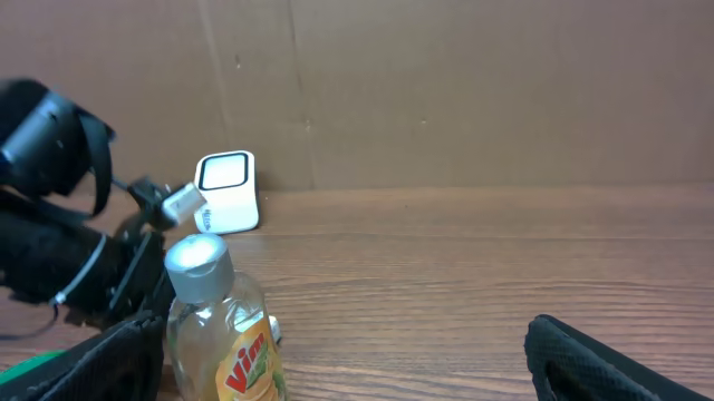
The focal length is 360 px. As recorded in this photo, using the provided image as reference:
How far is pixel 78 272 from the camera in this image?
244mm

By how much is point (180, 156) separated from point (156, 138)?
0.172ft

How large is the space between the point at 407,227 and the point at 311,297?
0.593ft

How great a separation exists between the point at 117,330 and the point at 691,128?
72.1cm

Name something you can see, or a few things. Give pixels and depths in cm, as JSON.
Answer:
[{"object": "Vim bottle", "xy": [223, 323], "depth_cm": 18.9}, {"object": "scanner", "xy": [227, 192], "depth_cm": 51.8}]

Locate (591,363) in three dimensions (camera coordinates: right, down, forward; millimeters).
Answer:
(47, 32, 70)

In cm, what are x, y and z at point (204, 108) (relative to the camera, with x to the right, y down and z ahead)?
(-25.9, -15.7, 62.7)

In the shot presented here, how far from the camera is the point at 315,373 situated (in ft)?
0.994

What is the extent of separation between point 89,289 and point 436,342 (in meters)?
0.275

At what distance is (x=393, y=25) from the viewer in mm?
528

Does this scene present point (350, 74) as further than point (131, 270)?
Yes

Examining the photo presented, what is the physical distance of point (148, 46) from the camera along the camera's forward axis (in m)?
0.594

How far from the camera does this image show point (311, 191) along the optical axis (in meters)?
0.649

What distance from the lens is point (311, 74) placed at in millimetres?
575

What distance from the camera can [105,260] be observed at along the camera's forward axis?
0.255 metres

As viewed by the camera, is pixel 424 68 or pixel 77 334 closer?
pixel 77 334

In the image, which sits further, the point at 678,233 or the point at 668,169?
the point at 668,169

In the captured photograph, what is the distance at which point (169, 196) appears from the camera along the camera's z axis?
12.33 inches
